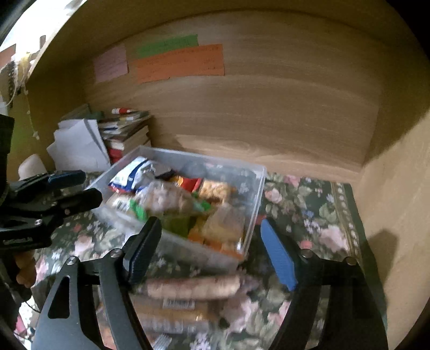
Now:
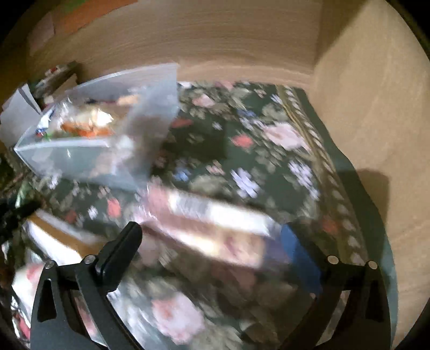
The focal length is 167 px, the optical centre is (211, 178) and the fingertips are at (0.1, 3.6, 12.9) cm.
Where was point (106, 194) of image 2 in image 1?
[196, 274]
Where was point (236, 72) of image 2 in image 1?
[301, 167]
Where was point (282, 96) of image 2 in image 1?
[334, 194]
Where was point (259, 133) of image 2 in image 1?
[317, 236]
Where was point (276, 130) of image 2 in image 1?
[328, 233]
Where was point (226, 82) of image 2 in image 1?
[293, 179]
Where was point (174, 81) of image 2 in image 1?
[260, 180]
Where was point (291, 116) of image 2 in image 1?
[339, 216]
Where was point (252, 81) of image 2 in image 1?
[312, 177]
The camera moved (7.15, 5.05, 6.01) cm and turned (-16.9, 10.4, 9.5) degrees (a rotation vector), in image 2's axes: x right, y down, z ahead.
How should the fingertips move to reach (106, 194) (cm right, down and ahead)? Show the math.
Match in image 1: (196, 274)
Lens distortion: too large to triangulate
Depth by eye ≈ 14.7 cm
Right of the camera ≈ -10.9 cm
Down from the camera ≈ 1.6 cm
Offset = (right, down, depth) - fingertips = (-10.9, 1.6, 14.7) - (0.1, 3.6, 12.9) = (-11.0, -2.0, 1.8) cm
Between the fingers? no
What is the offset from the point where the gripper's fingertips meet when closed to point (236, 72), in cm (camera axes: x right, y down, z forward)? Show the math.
Match in image 1: (301, 167)
Lens distortion: too large to triangulate
Depth by eye ≈ 25.7 cm
Right of the camera ≈ 4.6 cm
Down from the camera ≈ -19.5 cm
Offset = (right, down, depth) - fingertips = (4.6, -19.5, 25.7) - (0.1, 3.6, 12.9) = (4.5, -23.1, 12.8) cm
Between the fingers? no
